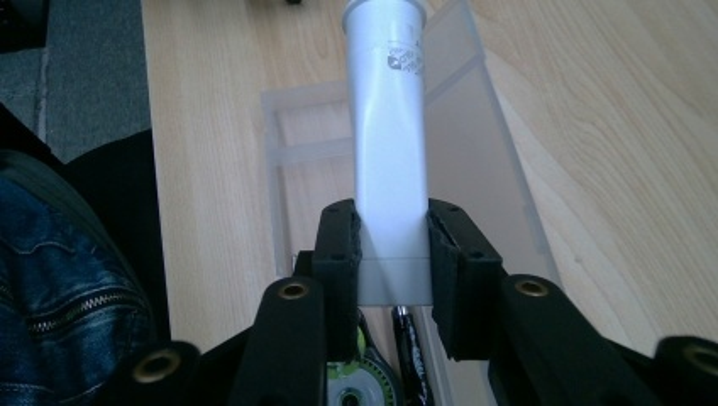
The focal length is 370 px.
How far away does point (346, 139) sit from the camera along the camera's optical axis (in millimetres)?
242

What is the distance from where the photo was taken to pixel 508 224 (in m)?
0.221

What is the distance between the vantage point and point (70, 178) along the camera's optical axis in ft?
1.093

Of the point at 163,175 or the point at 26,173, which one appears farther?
the point at 26,173

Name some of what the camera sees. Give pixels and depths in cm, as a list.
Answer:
- white tube [388,127]: 10.2 cm

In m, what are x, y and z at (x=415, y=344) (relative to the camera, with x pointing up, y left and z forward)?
(-0.076, -0.031, 0.197)

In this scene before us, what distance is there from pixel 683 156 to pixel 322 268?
0.271 m

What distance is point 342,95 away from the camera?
0.829 ft

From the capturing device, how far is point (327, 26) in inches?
10.76

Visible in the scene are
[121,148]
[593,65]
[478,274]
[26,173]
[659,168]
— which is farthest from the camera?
[121,148]

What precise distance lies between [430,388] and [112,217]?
0.284 m

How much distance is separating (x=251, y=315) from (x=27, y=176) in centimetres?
22.6

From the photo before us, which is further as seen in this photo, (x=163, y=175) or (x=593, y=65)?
(x=593, y=65)

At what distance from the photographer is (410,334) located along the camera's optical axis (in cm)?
19.9

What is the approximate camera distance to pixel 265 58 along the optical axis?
0.265m

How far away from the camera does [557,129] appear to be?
0.242 meters

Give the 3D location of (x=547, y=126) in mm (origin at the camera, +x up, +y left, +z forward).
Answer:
(51, -125, 242)

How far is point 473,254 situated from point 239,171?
19.1 cm
